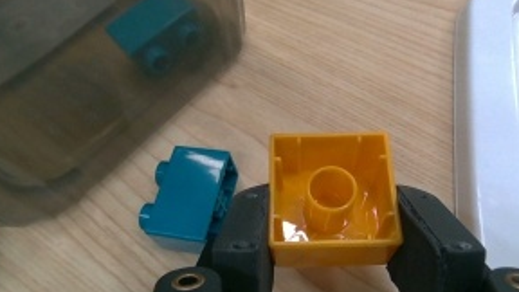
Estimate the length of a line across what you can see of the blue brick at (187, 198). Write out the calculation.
True size ~ 3.1 cm
Edge pixels: (171, 238), (208, 148)
Apparent size = sqrt((208 - 171)**2 + (238 - 148)**2) = 97 px
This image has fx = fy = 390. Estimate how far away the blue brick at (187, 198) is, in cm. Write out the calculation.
Depth = focal length * true size / apparent size = 390 * 3.1 / 97 = 12.5 cm
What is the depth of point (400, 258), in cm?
8.9
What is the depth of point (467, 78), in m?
0.142
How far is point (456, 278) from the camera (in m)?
0.071
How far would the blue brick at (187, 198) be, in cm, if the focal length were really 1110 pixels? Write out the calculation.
Depth = focal length * true size / apparent size = 1110 * 3.1 / 97 = 35.5 cm
